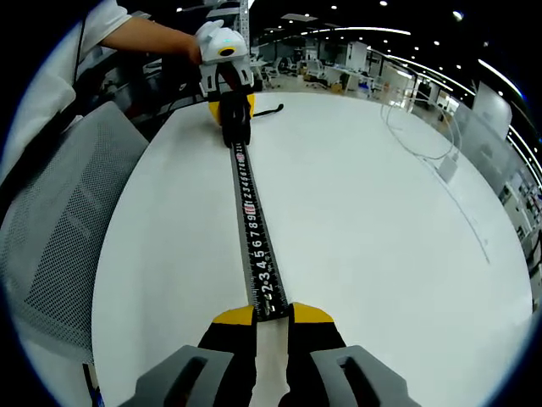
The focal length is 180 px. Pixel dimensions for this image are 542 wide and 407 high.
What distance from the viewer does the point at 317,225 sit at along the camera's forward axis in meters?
0.175

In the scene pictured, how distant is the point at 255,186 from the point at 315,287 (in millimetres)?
123

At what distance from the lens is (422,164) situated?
0.272 meters

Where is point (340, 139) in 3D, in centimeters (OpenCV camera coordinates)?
(12.3, -14.2, 29.6)

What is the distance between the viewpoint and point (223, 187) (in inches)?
8.19

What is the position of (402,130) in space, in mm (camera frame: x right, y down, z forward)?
(386, -257, 388)

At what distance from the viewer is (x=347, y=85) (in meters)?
3.199

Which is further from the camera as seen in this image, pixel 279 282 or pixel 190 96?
pixel 190 96

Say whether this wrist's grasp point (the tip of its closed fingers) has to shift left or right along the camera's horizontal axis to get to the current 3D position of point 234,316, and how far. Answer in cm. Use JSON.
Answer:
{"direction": "left", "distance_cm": 2.5}

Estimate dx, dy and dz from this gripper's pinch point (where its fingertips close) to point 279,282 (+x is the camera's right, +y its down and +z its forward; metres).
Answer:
(0.000, -0.012, 0.003)

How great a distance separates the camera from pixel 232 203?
0.192m

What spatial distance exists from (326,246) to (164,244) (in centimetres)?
16.1

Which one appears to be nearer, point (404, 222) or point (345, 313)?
point (345, 313)

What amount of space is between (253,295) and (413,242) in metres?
0.185

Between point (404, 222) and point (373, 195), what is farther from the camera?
point (373, 195)

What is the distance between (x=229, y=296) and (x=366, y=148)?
31.7 cm

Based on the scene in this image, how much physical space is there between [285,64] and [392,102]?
118.34 inches

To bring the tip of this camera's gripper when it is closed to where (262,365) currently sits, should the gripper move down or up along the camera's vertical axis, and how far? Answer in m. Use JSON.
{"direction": "down", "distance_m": 0.047}

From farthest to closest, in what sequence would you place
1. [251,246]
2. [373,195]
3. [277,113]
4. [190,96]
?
[190,96] > [277,113] > [373,195] > [251,246]

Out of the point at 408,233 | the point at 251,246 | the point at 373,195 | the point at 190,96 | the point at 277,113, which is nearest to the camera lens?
the point at 251,246

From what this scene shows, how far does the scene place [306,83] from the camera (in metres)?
3.346

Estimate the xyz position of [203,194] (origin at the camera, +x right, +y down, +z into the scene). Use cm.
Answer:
(-8.3, -2.5, 20.1)

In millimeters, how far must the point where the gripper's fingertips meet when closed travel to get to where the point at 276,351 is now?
43

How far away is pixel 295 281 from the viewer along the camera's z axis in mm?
141

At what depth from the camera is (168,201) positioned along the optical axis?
0.194 m

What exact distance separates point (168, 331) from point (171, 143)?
323 millimetres

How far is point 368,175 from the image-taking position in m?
0.230
